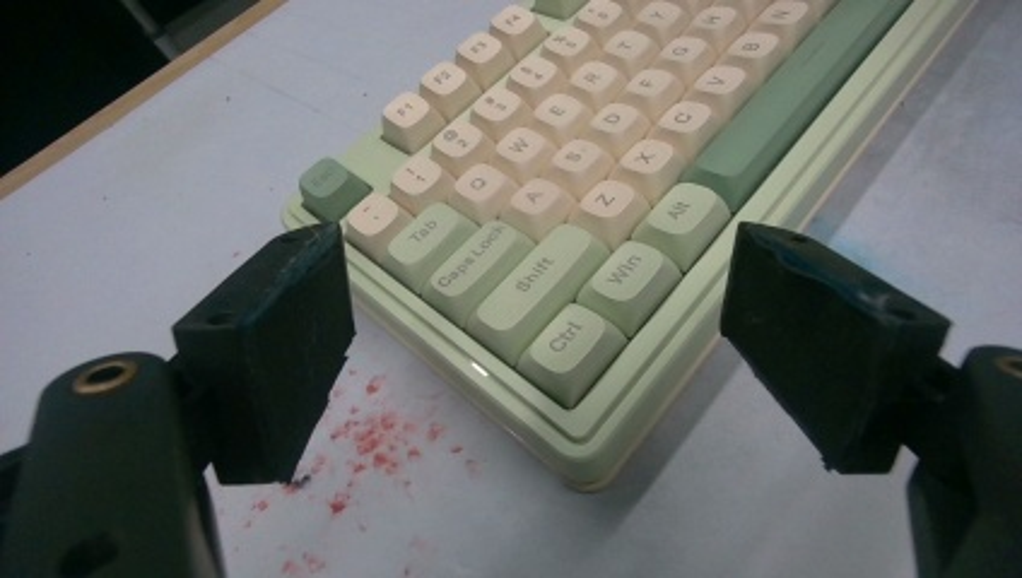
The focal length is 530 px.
Q1. Which way must the green space bar @ 753,140 move to reach the ctrl key @ 565,360, left or right?
A1. left

Q2. In this photo, which way must the green space bar @ 753,140 travel vertically to reach the ctrl key @ 565,360: up or down?
A2. down

Q3. If the ctrl key @ 565,360 marks the destination, how far should the keyboard @ 618,126 travel left/right, up/down and forward/back as the camera sees it? Use mm.
A3. left 20, down 66, back 39

Q4. Compared with 35 mm, is the ctrl key @ 565,360 wider?
A4. No.

